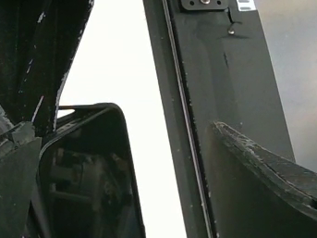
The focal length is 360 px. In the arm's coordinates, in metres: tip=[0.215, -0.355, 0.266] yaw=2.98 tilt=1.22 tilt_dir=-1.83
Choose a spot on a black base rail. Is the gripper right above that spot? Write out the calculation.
Black base rail: at (197, 92)
Spot straight below the gripper: (64, 177)
Offset right in the picture ≈ 0.154 m
Offset up in the picture ≈ 0.106 m
Picture right, in the arm's axes = (cos(yaw), sin(yaw)) = (cos(2.98), sin(2.98)) = (-0.987, 0.161)
Picture up, in the arm's axes = (-sin(yaw), cos(yaw)) = (-0.161, -0.987)
Move = offset right * picture right + offset up * picture up = 0.154 * (-0.987, 0.161) + 0.106 * (-0.161, -0.987) = (-0.169, -0.080) m
New position = tip + move = (0.215, -0.355) + (-0.169, -0.080) = (0.046, -0.435) m
Length of the move = sqrt((-0.169)^2 + (-0.080)^2) = 0.187 m
Lined up (within 0.02 m)? 0.187 >= 0.02, so no
